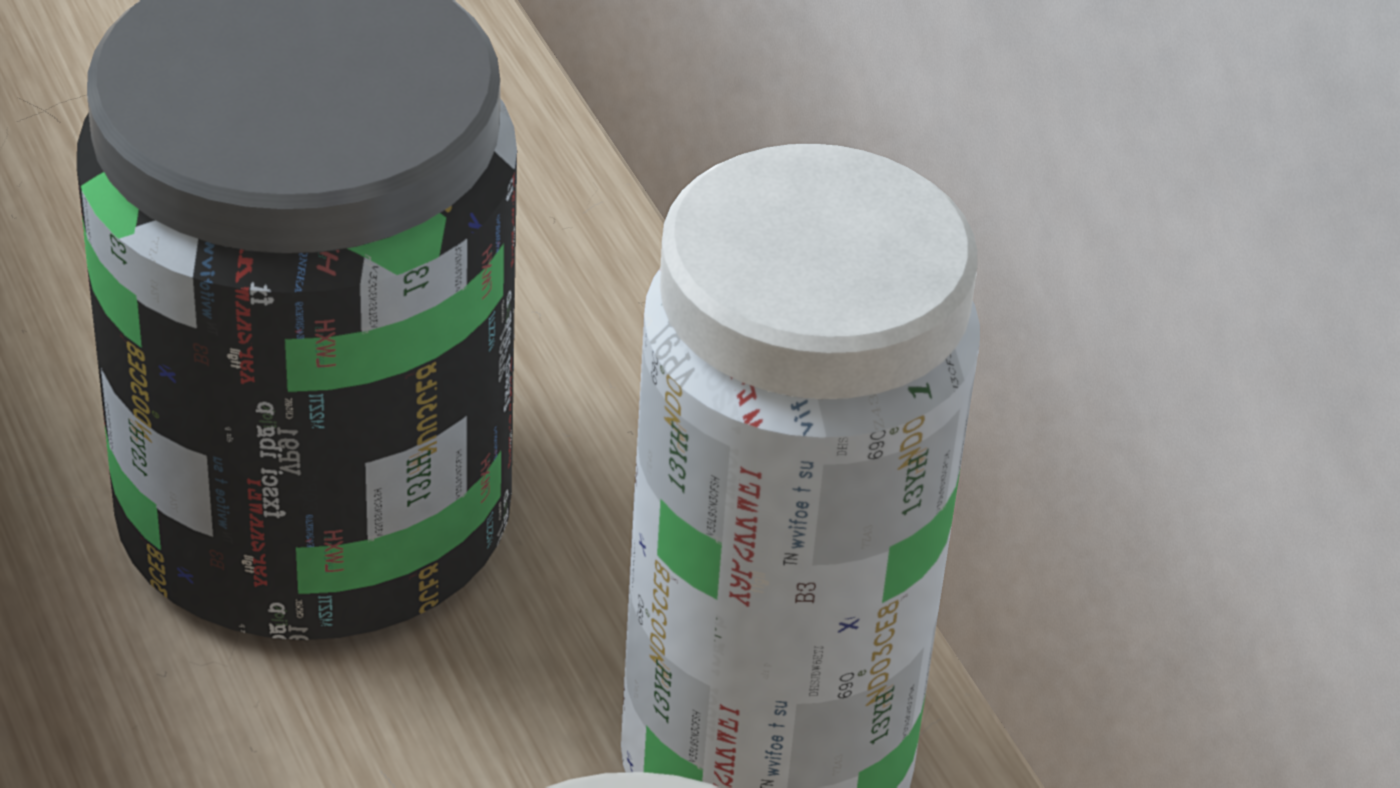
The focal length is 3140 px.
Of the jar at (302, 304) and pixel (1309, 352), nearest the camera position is the jar at (302, 304).
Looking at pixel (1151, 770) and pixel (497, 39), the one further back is pixel (1151, 770).
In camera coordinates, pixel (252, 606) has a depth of 668 mm.
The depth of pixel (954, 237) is 563 mm.
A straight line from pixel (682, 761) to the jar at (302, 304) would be 117 mm long.
